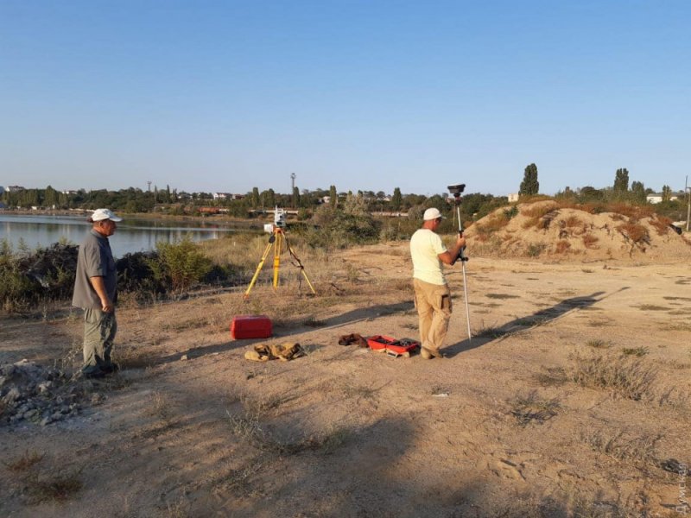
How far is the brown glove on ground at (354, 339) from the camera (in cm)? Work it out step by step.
Opposite edges: (338, 339), (366, 341)
Actual size ≈ 37.1 cm
Size in pixels = √((366 − 338)² + (341 − 339)²) = 28 px
Focal length ≈ 500 px
Depth = focal length × actual size / size in pixels = 500 × 37.1 / 28 = 662.5 cm
